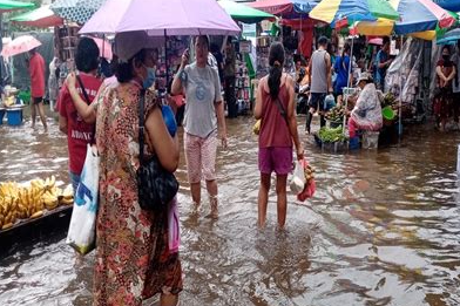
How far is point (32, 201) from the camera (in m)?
5.59
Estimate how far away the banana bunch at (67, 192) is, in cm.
594.1
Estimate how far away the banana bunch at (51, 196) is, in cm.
580.9
